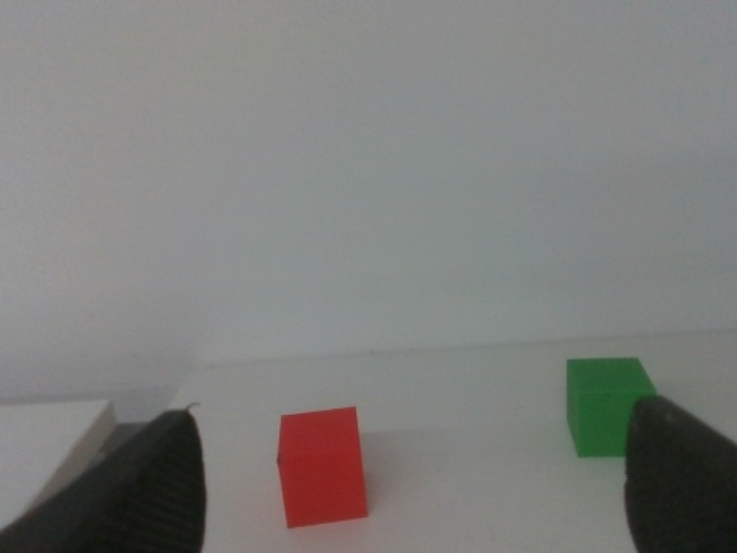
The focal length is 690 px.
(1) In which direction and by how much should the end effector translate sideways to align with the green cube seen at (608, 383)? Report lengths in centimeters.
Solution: 14.4 to the right
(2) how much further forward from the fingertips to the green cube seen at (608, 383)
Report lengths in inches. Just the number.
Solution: 12.3
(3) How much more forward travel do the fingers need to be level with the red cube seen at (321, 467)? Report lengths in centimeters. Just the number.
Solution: 24.7
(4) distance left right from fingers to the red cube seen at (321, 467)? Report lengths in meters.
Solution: 0.047 to the left
